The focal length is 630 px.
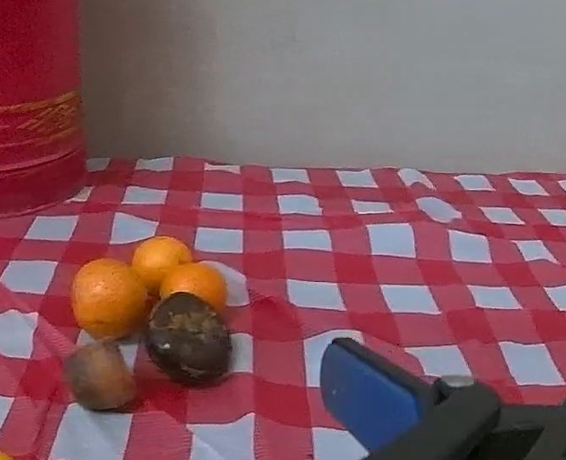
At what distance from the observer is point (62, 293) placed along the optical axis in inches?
12.72

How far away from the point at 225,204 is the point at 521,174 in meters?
0.291

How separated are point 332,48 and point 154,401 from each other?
0.354 metres

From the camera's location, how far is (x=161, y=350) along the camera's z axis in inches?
10.22

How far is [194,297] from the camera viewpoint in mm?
284

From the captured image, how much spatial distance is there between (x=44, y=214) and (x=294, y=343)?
0.675ft

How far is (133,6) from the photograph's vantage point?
48.6cm

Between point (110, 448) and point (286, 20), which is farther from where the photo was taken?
point (286, 20)

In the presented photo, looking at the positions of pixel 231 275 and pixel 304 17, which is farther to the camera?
pixel 304 17

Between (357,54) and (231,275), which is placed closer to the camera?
(231,275)

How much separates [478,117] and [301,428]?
0.386m

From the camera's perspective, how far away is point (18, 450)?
0.219 meters

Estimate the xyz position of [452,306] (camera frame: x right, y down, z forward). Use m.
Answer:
(0.098, 0.043, 0.351)

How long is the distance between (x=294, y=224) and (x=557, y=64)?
31.2 centimetres

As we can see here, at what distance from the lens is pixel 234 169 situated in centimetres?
50.9

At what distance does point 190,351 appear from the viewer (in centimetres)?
26.2

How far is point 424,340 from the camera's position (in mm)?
317

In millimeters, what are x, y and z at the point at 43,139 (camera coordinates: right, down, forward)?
(-159, -61, 400)

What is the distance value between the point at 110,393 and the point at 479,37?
1.438 ft

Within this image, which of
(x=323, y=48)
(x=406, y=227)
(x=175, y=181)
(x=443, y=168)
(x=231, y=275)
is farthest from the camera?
(x=443, y=168)

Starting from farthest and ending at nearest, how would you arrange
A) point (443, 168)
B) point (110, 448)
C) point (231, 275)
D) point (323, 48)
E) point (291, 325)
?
point (443, 168), point (323, 48), point (231, 275), point (291, 325), point (110, 448)

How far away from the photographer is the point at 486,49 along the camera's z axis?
1.728ft

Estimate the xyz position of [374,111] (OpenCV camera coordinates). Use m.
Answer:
(0.082, -0.100, 0.540)
